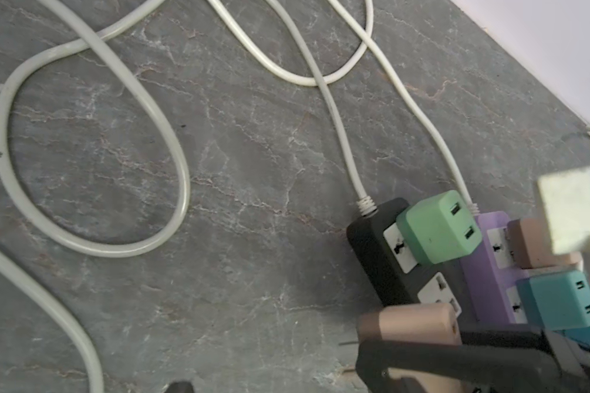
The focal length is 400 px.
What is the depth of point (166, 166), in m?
0.270
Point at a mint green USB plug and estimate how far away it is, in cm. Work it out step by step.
Location: (437, 225)
Edge pixels: (408, 246), (471, 214)
Span in pixels = √((471 - 408)² + (246 - 214)²) = 71 px
True span ≈ 5.0 cm
Depth = focal length · true span / span in pixels = 400 · 5.0 / 71 = 28.2 cm
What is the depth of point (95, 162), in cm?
24.9
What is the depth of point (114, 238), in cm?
24.1
